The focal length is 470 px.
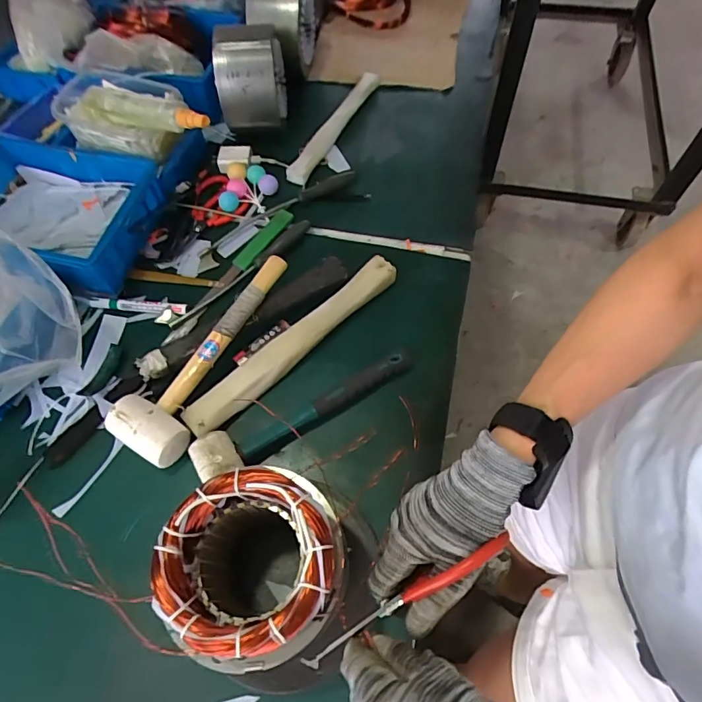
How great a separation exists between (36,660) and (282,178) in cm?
67.1

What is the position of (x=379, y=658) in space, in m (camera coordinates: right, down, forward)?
(0.019, 0.204, 0.309)

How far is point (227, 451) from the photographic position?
517 mm

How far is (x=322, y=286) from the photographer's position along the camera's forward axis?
625mm

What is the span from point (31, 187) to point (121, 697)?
2.322ft

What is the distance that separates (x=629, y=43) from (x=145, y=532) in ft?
7.956

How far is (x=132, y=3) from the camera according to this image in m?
0.783

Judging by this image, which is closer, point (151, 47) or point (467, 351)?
point (151, 47)

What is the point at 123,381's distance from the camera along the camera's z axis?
593 millimetres

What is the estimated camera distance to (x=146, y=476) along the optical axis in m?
0.535

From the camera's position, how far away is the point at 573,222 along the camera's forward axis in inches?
63.00

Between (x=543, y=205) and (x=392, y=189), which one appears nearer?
(x=392, y=189)

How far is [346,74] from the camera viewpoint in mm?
881

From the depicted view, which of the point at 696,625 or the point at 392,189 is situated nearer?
the point at 696,625

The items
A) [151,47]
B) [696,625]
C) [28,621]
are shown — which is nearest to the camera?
[696,625]

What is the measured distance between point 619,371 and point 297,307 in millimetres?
396

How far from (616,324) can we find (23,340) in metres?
0.595

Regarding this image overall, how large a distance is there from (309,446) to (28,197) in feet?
1.896

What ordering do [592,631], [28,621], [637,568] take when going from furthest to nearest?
[28,621] → [592,631] → [637,568]

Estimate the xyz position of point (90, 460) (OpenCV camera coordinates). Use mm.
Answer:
(-300, 126, 535)

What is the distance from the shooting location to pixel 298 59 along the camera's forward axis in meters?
0.799

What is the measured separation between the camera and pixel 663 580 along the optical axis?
31.0 centimetres

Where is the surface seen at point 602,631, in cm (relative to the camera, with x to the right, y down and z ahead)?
(20.8, 23.1, 38.4)
